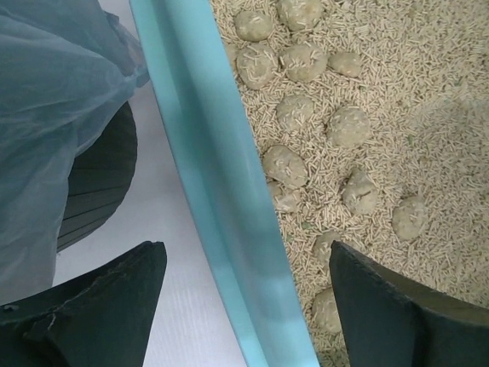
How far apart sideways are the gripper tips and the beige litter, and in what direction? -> Maybe 157 millimeters to the right.
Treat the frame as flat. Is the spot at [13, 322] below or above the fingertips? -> In the frame, the spot at [13, 322] is below the fingertips.
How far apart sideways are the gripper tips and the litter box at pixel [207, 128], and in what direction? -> Maybe 17 millimeters to the left.
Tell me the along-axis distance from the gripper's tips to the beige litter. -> Looks like 174 millimeters.
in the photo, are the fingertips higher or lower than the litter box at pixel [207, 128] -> The fingertips are lower in the photo.
